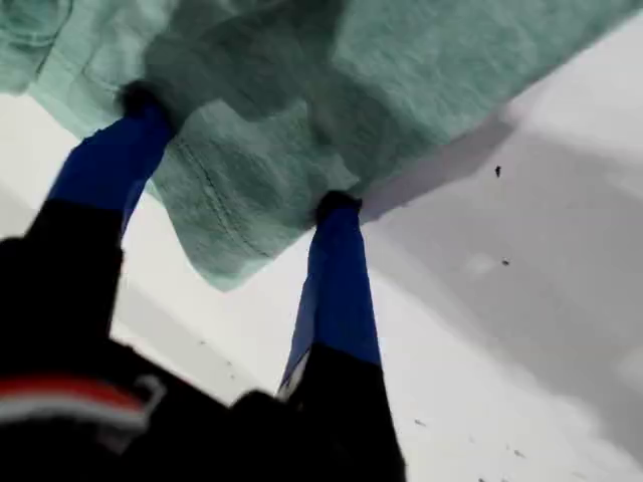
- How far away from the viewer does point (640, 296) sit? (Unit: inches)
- about 4.4 in
